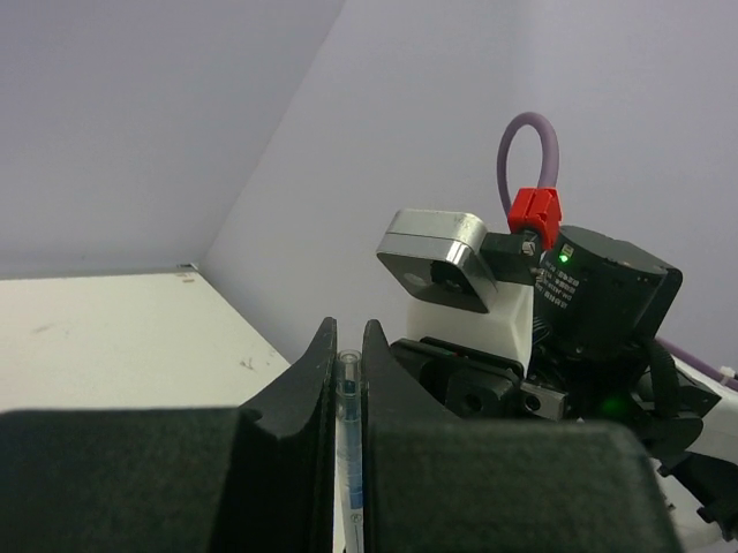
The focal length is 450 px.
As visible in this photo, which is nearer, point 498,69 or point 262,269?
point 498,69

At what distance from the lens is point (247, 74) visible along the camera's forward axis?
0.748 m

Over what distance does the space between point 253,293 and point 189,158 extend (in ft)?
0.999

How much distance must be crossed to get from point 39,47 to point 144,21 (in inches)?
4.96

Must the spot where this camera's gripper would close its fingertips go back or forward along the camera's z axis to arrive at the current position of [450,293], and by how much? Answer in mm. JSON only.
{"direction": "forward", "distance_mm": 35}

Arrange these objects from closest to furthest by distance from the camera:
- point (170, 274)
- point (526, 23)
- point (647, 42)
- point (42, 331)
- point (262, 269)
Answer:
point (42, 331) → point (647, 42) → point (526, 23) → point (170, 274) → point (262, 269)

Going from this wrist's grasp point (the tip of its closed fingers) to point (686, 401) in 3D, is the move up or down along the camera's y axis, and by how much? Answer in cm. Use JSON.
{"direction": "down", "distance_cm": 4.6}

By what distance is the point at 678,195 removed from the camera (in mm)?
632

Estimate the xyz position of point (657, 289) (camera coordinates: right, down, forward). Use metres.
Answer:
(0.135, 0.005, 0.213)

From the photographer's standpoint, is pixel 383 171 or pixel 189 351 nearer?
pixel 189 351

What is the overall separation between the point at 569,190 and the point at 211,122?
595 mm

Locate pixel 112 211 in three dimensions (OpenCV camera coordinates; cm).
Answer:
(-42.7, -11.1, 72.1)

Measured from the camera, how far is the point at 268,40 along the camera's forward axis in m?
0.737

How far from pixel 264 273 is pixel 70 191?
1.244 feet

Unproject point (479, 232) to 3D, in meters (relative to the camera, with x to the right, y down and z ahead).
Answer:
(0.038, -0.018, 0.166)

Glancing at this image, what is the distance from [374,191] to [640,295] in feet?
2.151

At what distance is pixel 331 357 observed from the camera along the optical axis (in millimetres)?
116

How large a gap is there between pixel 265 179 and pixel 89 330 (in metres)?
0.454

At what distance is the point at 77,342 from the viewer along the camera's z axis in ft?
1.888

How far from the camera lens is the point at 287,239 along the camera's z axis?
35.86 inches

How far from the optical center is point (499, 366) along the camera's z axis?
0.598 feet

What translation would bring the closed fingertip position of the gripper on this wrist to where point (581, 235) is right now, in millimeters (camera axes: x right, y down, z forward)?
(112, -47, 78)

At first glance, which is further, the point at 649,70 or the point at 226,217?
the point at 226,217

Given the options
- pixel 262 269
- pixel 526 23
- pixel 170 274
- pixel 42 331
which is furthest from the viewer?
pixel 262 269

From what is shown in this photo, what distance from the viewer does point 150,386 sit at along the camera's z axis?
1.920ft

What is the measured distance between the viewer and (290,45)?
2.568ft

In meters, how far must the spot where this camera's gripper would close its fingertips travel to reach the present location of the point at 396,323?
0.677
